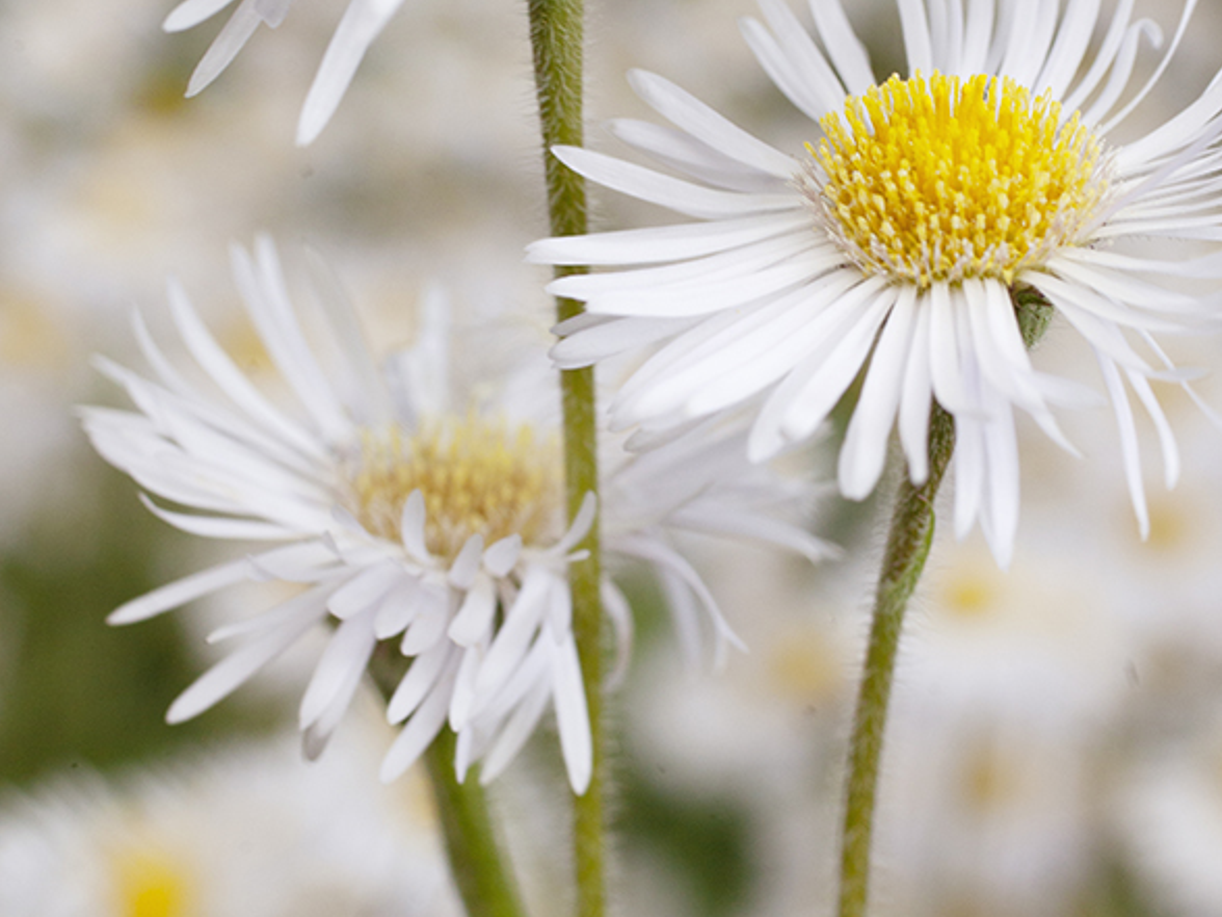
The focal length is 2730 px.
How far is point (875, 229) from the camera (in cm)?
12.0
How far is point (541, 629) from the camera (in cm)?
12.1
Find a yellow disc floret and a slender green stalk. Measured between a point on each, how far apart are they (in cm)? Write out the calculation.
Yellow disc floret: pixel (957, 177), depth ≈ 11.9 cm
Slender green stalk: pixel (587, 574), depth ≈ 12.2 cm
Gap in the image plane ≈ 2.4 cm
Depth gap = 12.2 - 11.9 = 0.3 cm
Distance = √(gap in the image plane² + depth gap²) = √(2.4² + 0.3²) = 2.4 cm
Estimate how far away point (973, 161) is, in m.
0.119
